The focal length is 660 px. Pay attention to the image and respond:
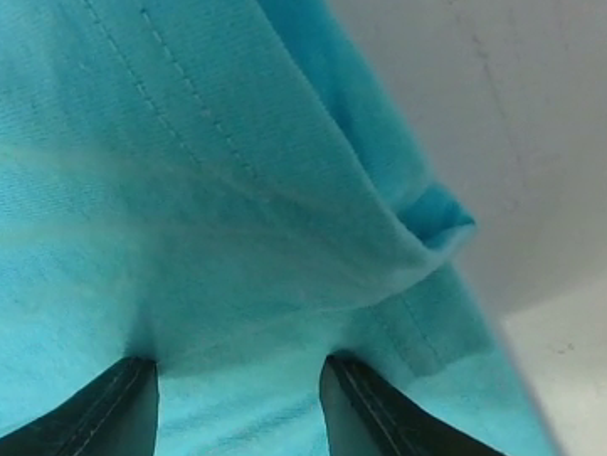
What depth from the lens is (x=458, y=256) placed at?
126 millimetres

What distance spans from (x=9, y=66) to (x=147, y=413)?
71 millimetres

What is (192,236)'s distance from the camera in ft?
0.401

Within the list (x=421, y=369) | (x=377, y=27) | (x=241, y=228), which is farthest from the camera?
(x=421, y=369)

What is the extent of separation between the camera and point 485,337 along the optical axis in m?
0.138

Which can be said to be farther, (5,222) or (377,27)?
(5,222)

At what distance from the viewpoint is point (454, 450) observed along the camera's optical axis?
0.088m

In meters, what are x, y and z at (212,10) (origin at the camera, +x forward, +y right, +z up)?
(0.097, -0.013, 0.031)

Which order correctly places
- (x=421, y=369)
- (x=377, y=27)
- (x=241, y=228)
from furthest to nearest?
(x=421, y=369) > (x=241, y=228) > (x=377, y=27)

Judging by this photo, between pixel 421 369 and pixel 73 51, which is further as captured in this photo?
pixel 421 369

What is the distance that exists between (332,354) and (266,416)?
0.028 meters

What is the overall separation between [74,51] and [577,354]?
115 millimetres

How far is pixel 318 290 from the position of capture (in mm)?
128

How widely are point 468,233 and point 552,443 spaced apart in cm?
7.3

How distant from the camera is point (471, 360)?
0.143 m

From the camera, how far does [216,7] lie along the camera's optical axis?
97 mm

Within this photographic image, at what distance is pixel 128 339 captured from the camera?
5.49 inches

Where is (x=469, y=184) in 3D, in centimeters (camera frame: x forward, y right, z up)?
(11.6, 2.8, 0.7)

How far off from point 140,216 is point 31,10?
0.128ft

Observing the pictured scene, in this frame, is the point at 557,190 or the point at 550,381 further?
the point at 550,381

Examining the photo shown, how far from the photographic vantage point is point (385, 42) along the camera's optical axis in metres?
0.101

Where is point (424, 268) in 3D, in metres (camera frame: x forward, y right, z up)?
(0.124, 0.022, -0.008)

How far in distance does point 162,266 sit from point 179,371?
1.20 inches
